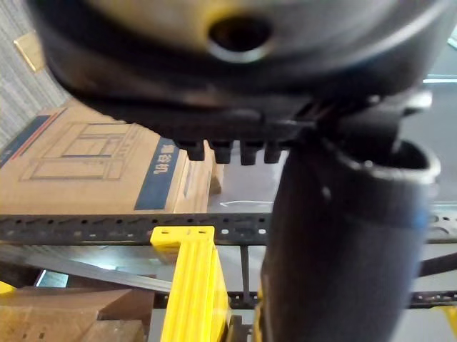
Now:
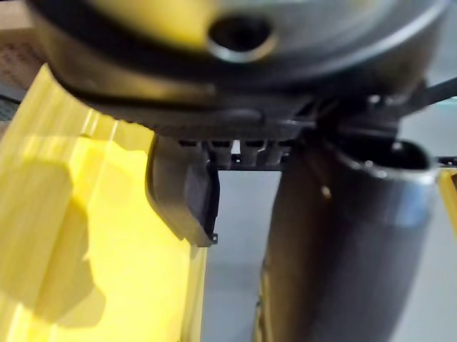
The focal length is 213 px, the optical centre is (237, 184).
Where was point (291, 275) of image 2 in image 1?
on the gripper
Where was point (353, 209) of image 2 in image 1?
on the gripper
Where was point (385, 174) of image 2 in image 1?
on the gripper
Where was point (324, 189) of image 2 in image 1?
on the gripper
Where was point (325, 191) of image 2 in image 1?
on the gripper
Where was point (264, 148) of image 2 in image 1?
on the gripper
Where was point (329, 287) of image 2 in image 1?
on the gripper
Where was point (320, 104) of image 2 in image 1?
on the gripper
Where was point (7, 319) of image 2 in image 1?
out of view
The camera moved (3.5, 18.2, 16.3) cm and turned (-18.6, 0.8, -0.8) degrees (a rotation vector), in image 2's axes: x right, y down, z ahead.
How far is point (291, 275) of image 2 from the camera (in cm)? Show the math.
Match in image 1: it moves with the camera, so can't triangulate
Estimated depth: about 6.2 cm
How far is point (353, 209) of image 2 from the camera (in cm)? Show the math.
Match in image 1: it moves with the camera, so can't triangulate
Estimated depth: about 4.7 cm
